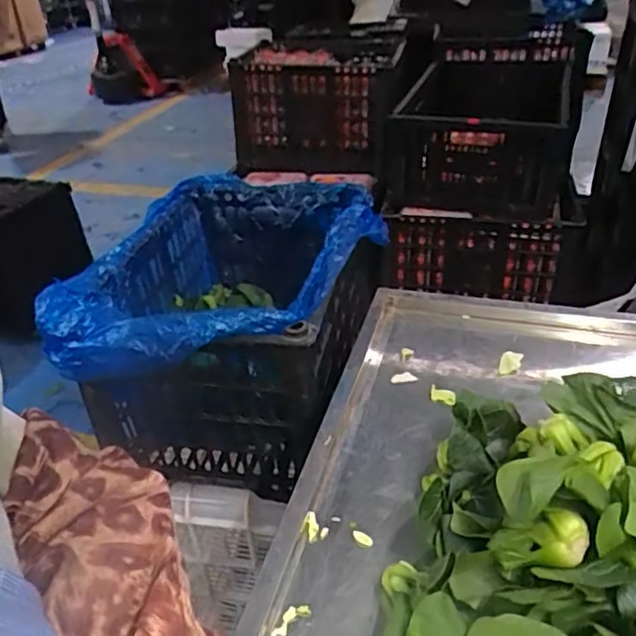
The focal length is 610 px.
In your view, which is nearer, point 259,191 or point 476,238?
point 259,191

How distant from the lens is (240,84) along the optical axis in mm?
1602

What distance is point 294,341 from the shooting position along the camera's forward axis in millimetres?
681

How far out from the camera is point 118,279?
85.2cm

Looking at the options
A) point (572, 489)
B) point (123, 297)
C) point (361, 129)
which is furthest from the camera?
point (361, 129)

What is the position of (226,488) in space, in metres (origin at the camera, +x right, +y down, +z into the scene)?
(-0.131, 0.243, 0.866)

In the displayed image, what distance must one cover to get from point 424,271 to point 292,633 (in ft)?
3.869

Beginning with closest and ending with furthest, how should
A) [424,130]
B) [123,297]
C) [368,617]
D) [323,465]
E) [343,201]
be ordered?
[368,617] < [323,465] < [123,297] < [343,201] < [424,130]

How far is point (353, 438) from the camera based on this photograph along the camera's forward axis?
62.6 centimetres

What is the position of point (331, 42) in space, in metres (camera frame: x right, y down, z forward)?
(0.041, -0.832, 1.827)

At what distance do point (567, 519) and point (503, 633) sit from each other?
0.087 meters

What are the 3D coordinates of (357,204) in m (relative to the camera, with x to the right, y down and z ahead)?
(0.063, -0.180, 0.962)

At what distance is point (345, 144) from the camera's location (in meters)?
1.703

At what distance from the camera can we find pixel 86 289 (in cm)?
78.0

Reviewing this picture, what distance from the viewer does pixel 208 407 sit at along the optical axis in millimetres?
798

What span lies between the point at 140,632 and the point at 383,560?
0.276 meters

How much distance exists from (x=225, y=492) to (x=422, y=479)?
15.84 inches

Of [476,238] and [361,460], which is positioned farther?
[476,238]

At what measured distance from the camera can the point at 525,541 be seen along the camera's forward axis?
0.435 metres

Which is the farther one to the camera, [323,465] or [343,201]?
[343,201]

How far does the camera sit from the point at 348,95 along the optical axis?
5.012ft

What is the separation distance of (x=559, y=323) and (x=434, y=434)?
10.41 inches

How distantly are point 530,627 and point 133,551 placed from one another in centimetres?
26.9
